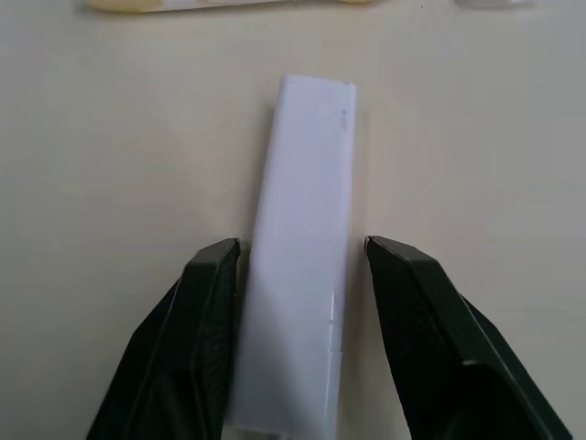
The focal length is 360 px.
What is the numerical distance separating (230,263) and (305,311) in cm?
2.0

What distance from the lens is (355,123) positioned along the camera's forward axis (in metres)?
0.119

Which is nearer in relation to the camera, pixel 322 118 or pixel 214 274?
pixel 214 274

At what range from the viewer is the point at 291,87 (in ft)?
0.356

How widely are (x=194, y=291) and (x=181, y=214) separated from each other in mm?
46

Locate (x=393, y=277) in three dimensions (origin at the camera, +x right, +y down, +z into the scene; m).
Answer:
(0.023, 0.013, 0.079)

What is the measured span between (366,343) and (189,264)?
0.051 metres

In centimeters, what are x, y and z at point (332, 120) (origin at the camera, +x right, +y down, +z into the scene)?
(1.3, -2.8, 10.4)

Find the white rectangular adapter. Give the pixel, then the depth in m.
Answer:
[307,248], 0.088 m

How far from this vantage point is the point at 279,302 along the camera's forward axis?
0.267 feet

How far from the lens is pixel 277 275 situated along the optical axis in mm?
84

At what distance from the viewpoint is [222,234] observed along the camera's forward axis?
0.347 feet

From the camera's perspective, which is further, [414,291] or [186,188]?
[186,188]

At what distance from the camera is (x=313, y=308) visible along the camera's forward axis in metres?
0.081

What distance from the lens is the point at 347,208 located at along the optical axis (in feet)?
0.312

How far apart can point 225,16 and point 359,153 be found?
0.270 ft

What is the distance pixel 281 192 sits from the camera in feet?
0.310
